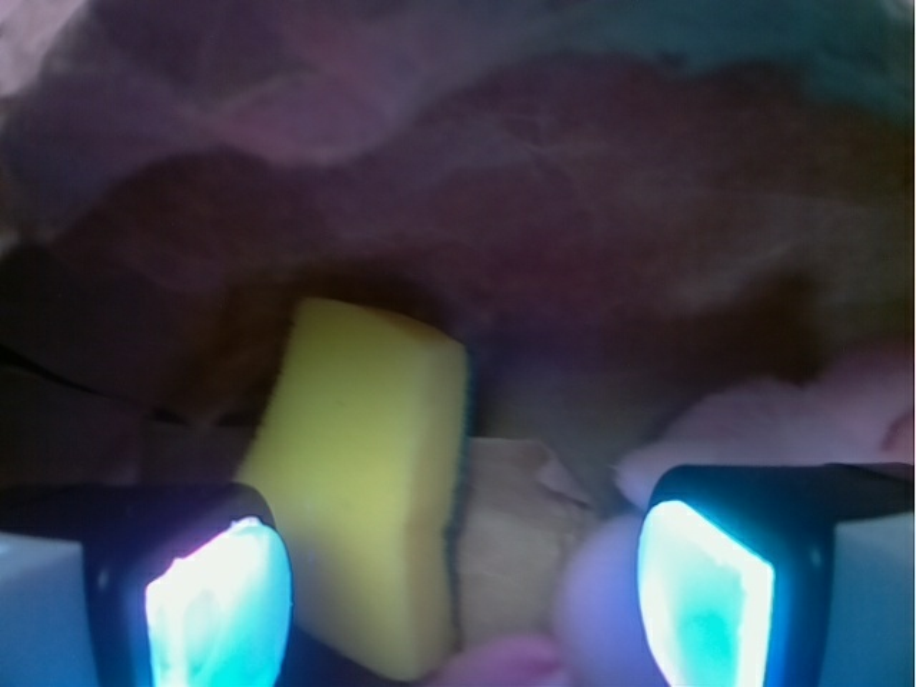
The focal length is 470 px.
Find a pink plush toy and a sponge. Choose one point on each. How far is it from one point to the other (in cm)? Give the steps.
Pink plush toy: pixel (850, 415), depth ≈ 7.2 cm
Sponge: pixel (354, 454), depth ≈ 7.7 cm
Offset across the image ≈ 8.2 cm
Depth offset = 7.7 - 7.2 = 0.5 cm
Distance = √(offset across the image² + depth offset²) = √(8.2² + 0.5²) = 8.2 cm
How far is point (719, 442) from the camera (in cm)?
7.7
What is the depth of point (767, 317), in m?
0.092
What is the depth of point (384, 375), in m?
0.079
